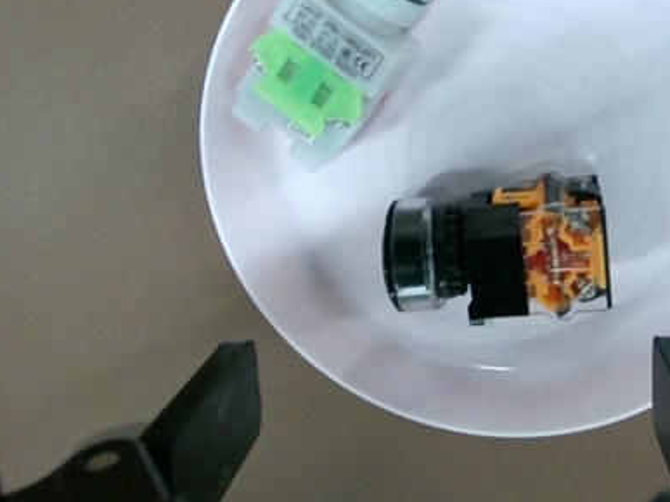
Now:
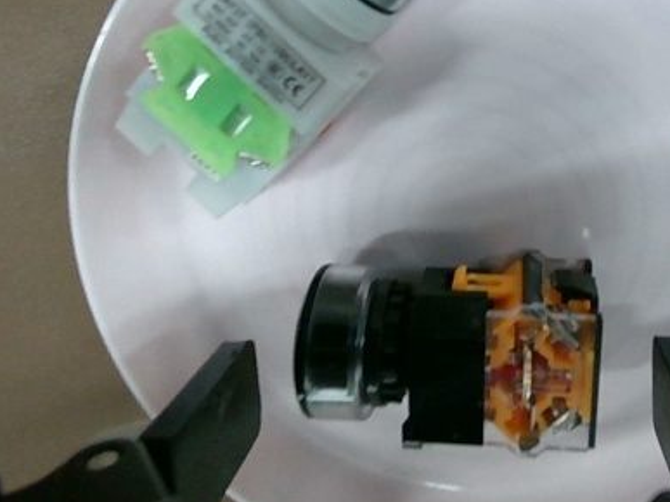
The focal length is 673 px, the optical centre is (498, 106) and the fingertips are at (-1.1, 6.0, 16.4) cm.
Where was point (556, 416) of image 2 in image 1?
[581, 287]
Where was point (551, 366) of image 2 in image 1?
[572, 249]
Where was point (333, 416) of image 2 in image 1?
[417, 309]
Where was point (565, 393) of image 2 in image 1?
[585, 268]
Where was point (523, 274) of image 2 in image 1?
[545, 187]
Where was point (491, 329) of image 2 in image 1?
[525, 226]
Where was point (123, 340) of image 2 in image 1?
[249, 271]
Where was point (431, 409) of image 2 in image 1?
[488, 294]
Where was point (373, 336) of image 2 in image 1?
[438, 245]
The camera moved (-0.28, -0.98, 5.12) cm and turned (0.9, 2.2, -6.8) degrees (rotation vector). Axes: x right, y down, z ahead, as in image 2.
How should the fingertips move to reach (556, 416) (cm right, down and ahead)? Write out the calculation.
Same point in image 1: (581, 287)
Lens distortion: small
With the camera's turn undone = (581, 287) rotated by (-0.9, -2.2, 6.8) degrees = (533, 305)
Parallax in y = 305 - 416 = -111 px
Pixels from centre = 305 - 106 = 199 px
Depth = (focal length * move down - pixels from centre * move ahead) / parallax = (673 * (-0.98) - 199 * 5.12) / (-111) = (-659.54 - 1018.88) / (-111) = -1678.42 / (-111) = 15.1 cm
Right of the camera = (x - centre x) * depth / focal length = (556 - 498) * 15.1 / 673 = 1.3 cm
Down from the camera = (y - centre y) * depth / focal length = (416 - 106) * 15.1 / 673 = 7.0 cm
From the fingertips = (right, down, depth) - fingertips = (1.3, 7.0, 15.1) - (-1.1, 6.0, 16.4) = (2.4, 1.0, -1.3) cm
Between the fingers? maybe
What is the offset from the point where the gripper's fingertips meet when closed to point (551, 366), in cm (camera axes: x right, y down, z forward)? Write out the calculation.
Same point in image 1: (572, 249)
Lens distortion: small
With the camera's turn undone = (572, 249) rotated by (-0.9, -2.2, 6.8) degrees = (528, 266)
Parallax in y = 266 - 366 = -100 px
Pixels from centre = 266 - 106 = 160 px
Depth = (focal length * move down - pixels from centre * move ahead) / parallax = (673 * (-0.98) - 160 * 5.12) / (-100) = (-659.54 - 819.2) / (-100) = -1478.74 / (-100) = 14.8 cm
Right of the camera = (x - centre x) * depth / focal length = (551 - 498) * 14.8 / 673 = 1.2 cm
Down from the camera = (y - centre y) * depth / focal length = (366 - 106) * 14.8 / 673 = 5.7 cm
From the fingertips = (right, down, depth) - fingertips = (1.2, 5.7, 14.8) - (-1.1, 6.0, 16.4) = (2.3, -0.3, -1.6) cm
Between the fingers? maybe
